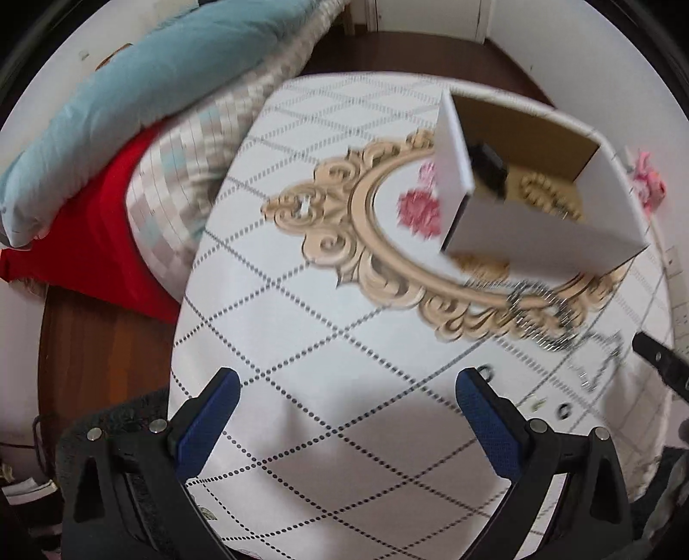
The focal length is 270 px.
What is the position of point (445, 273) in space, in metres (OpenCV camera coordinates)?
(0.072, -0.014, 0.181)

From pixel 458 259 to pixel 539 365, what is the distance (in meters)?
0.10

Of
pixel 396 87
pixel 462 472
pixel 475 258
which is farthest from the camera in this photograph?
pixel 396 87

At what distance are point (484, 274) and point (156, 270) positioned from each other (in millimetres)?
337

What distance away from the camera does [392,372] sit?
165mm

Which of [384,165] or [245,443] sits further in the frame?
[384,165]

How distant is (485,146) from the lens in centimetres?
17.3

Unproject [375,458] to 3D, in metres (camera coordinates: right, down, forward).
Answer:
(0.019, 0.110, 0.149)

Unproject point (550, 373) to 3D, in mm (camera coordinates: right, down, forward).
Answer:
(154, 61, 148)

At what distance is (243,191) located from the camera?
0.738 feet

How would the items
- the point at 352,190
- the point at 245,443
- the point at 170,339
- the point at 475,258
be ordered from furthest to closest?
the point at 170,339
the point at 352,190
the point at 475,258
the point at 245,443

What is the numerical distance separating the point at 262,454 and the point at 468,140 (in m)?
0.31

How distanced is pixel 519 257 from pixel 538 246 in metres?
0.02

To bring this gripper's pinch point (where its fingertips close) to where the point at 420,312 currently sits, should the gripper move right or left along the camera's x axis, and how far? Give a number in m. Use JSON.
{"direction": "right", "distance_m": 0.051}

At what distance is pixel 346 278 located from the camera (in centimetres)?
18.8

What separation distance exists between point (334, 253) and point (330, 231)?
0.065ft

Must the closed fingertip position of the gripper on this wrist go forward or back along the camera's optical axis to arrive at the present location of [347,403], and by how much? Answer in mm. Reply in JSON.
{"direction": "forward", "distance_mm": 31}

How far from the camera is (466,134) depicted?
0.19m

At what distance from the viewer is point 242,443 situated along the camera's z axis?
0.516 feet

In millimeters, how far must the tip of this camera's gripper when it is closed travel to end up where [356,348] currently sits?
42

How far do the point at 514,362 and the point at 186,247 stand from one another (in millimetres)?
316

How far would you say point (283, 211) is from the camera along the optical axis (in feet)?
0.69

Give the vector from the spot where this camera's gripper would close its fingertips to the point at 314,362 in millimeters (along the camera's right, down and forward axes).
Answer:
(-21, 12, 41)

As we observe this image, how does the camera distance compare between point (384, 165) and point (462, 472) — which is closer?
point (462, 472)

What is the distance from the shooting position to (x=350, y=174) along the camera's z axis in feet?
0.71

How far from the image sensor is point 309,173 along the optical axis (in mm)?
222

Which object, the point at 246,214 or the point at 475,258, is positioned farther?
the point at 246,214
